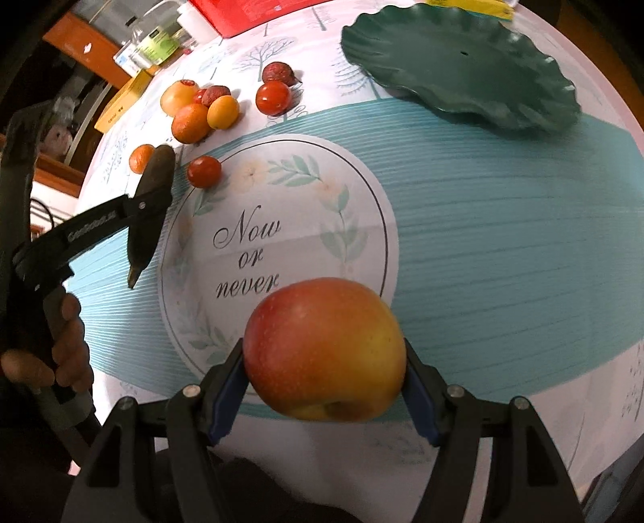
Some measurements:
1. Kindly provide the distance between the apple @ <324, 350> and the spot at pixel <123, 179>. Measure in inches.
My estimate is 15.5 in.
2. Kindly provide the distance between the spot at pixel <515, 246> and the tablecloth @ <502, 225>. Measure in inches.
My estimate is 0.6 in.
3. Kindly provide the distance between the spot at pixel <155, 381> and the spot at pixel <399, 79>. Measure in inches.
My estimate is 13.6 in.
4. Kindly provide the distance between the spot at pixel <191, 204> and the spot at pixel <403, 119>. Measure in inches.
My estimate is 7.7 in.
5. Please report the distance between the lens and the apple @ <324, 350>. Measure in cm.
The depth is 7.9 cm.
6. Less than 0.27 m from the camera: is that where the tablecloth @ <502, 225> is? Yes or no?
yes
